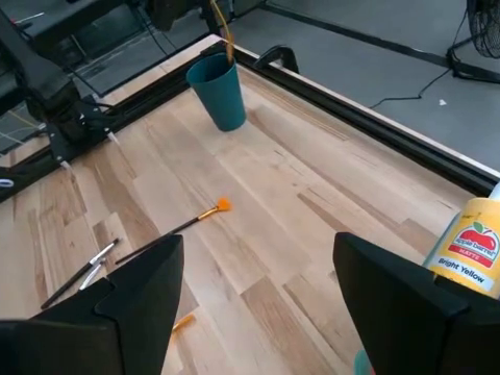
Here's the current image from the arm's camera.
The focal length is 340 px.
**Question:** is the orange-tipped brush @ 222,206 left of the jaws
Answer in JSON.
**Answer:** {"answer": true}

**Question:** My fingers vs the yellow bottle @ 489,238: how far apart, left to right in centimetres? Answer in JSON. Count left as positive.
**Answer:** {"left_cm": -18}

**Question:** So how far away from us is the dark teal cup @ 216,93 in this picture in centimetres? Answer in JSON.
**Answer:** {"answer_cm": 52}

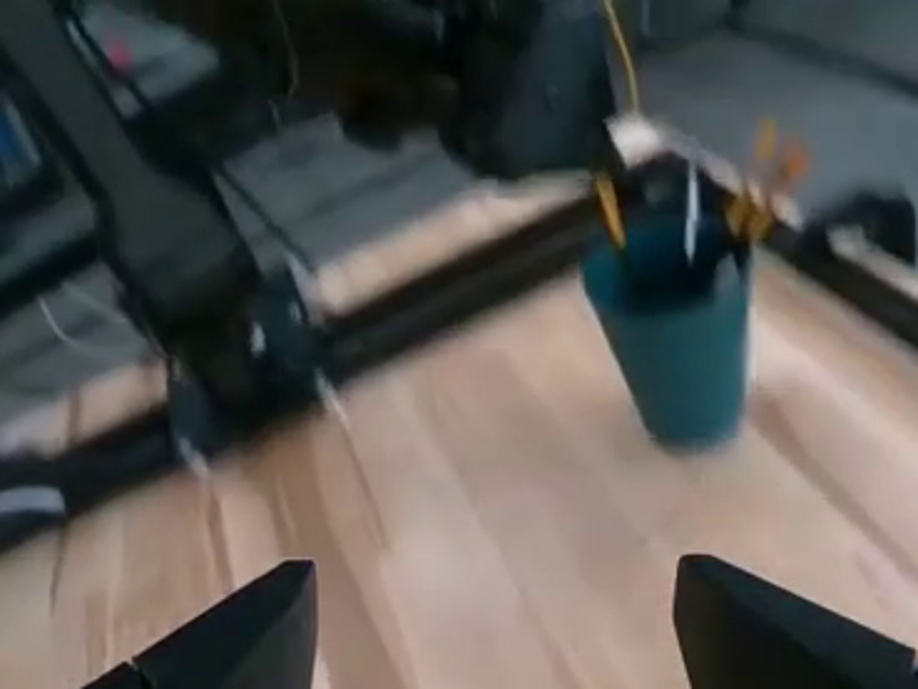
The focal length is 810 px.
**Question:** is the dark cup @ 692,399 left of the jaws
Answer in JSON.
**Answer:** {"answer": false}

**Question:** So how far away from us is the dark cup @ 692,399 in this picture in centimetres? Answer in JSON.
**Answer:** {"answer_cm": 41}

